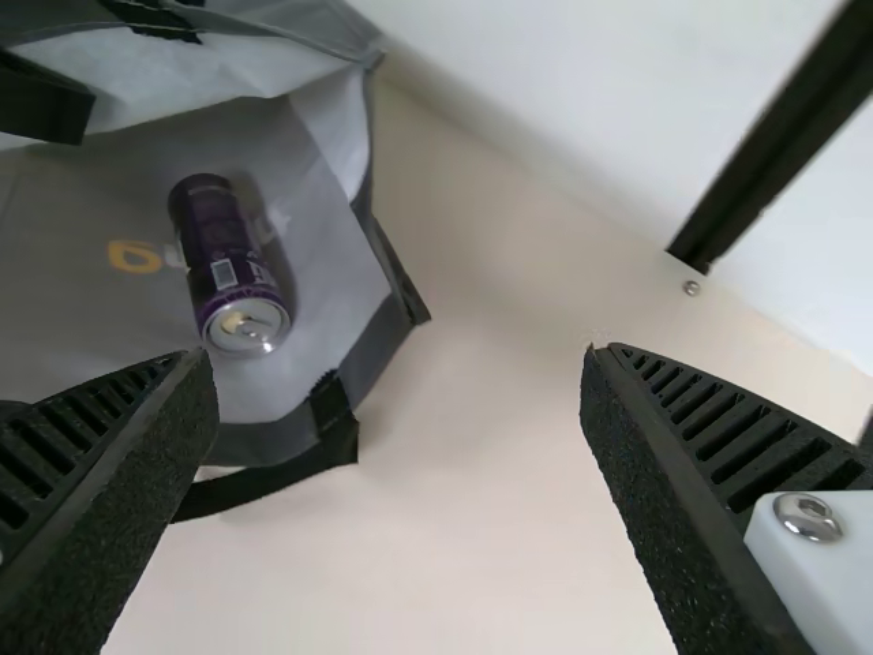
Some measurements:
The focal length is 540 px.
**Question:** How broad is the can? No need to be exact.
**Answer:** 53mm.

